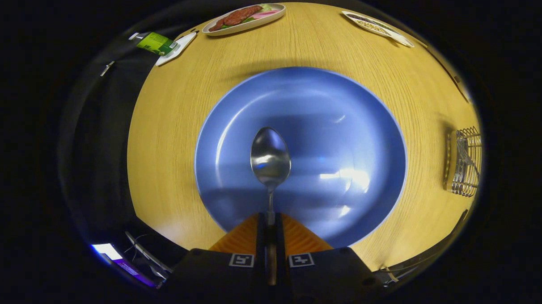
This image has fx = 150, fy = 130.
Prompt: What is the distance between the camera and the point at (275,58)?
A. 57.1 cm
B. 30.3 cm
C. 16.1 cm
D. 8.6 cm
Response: C

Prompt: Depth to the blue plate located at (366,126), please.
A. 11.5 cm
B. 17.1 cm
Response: A

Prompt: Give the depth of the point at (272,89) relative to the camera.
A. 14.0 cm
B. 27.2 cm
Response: A

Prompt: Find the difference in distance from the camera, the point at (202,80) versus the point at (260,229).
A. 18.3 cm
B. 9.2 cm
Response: B

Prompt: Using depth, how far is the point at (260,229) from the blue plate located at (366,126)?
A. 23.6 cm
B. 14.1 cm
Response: B

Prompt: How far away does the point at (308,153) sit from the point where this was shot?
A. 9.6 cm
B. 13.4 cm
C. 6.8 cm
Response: B

